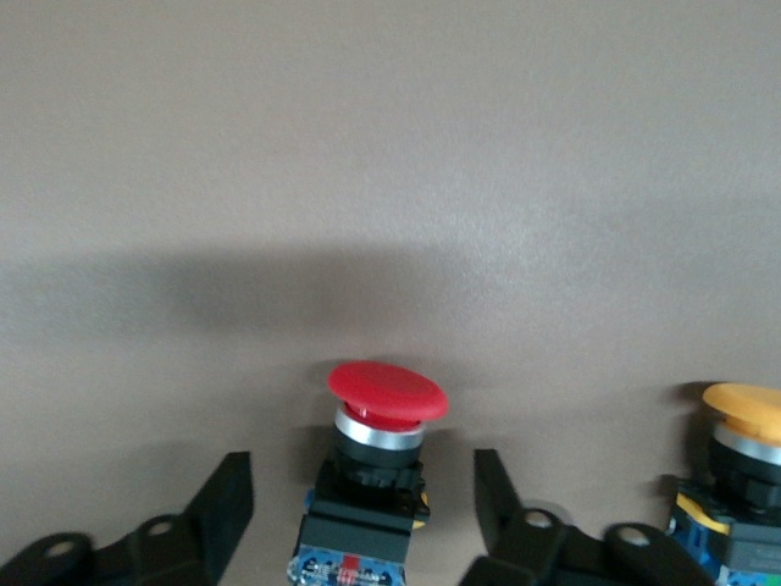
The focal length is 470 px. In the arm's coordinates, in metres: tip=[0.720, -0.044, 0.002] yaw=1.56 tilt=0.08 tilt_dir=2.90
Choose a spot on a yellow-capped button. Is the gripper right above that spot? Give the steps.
Yellow-capped button: pixel (752, 408)
Going straight down, the gripper lands at: (362, 466)
Offset right in the image ≈ 0.125 m
Offset up in the image ≈ 0.022 m
Image right, in the arm's axes = (cos(yaw), sin(yaw)) = (cos(1.56), sin(1.56)) = (0.011, 1.000)
Image up, in the arm's axes = (-sin(yaw), cos(yaw)) = (-1.000, 0.011)
Move = offset right × image right + offset up × image up = 0.125 × (0.011, 1.000) + 0.022 × (-1.000, 0.011) = (-0.021, 0.125) m
Target = tip + move = (0.720, -0.044) + (-0.021, 0.125) = (0.699, 0.081) m
Distance to move = √((-0.021)² + 0.125²) = 0.127 m
Lined up (within 0.02 m)? 0.127 ≥ 0.02, so no
